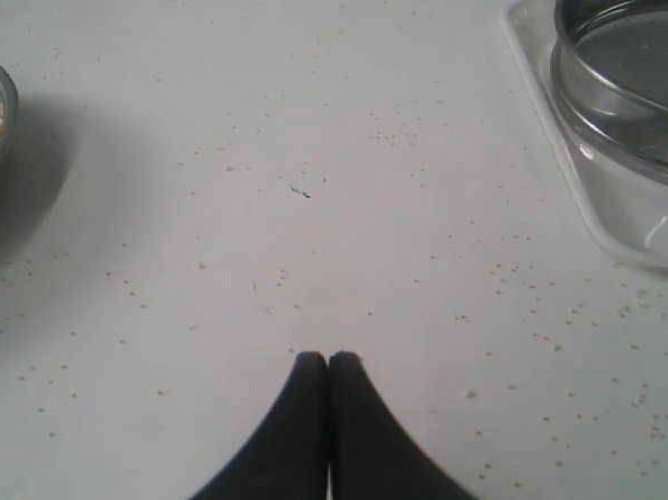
The sieve at (642,53): nearer than 18 centimeters to the end effector's fingertips?
Answer:
no
